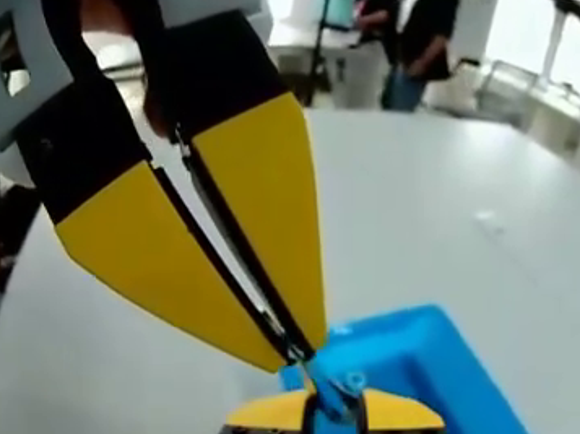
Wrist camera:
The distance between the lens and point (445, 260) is 36 centimeters.
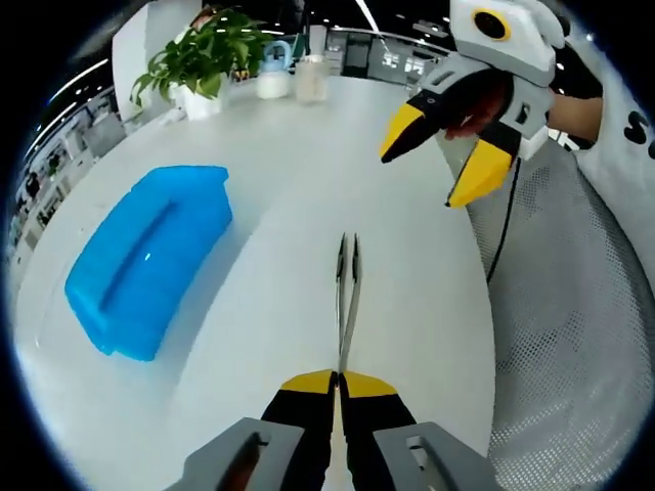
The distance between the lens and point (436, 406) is 12 centimeters.
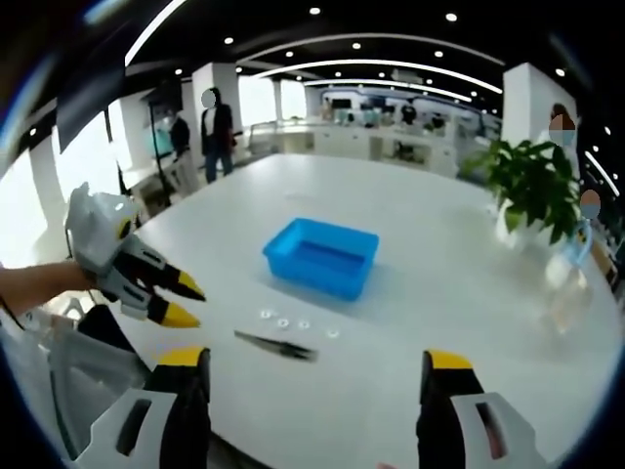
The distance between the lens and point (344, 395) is 20 centimeters.
